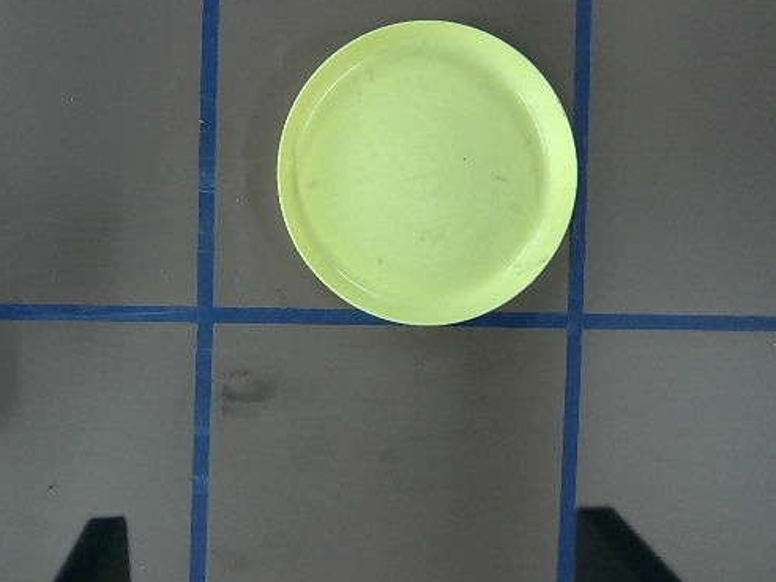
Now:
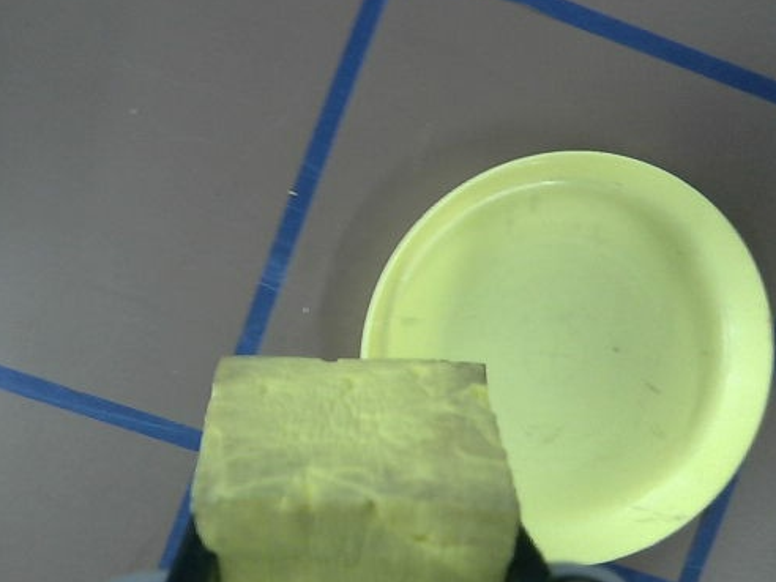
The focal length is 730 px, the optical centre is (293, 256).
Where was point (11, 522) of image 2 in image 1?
[82, 413]
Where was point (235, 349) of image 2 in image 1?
[198, 242]
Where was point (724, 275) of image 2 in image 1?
[520, 80]
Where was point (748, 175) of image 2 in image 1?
[518, 7]
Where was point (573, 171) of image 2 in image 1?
[389, 42]
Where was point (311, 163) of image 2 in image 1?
[207, 97]
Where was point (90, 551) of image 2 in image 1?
[143, 416]
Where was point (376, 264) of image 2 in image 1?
[275, 153]
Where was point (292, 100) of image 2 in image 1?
[180, 58]
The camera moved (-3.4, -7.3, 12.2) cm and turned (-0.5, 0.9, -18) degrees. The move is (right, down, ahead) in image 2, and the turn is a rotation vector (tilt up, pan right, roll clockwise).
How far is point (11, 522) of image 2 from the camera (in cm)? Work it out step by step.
In image 1: (82, 413)
Lens distortion: small
With the camera's turn undone = (82, 413) rotated by (0.5, -0.9, 18) degrees = (33, 332)
Parallax in y = 332 - 522 = -190 px
Pixels from centre = 332 - 256 = 76 px
Depth = (focal length · move down - pixels from centre · move ahead) / parallax = (730 · (-7.3) - 76 · 12.2) / (-190) = (-5329 - 927.2) / (-190) = -6256.2 / (-190) = 32.9 cm
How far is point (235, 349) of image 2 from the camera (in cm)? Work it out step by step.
In image 1: (198, 242)
Lens distortion: small
With the camera's turn undone = (198, 242) rotated by (0.5, -0.9, 18) degrees = (196, 205)
Parallax in y = 205 - 349 = -144 px
Pixels from centre = 205 - 256 = -51 px
Depth = (focal length · move down - pixels from centre · move ahead) / parallax = (730 · (-7.3) - (-51) · 12.2) / (-144) = (-5329 - (-622.2)) / (-144) = -4706.8 / (-144) = 32.7 cm
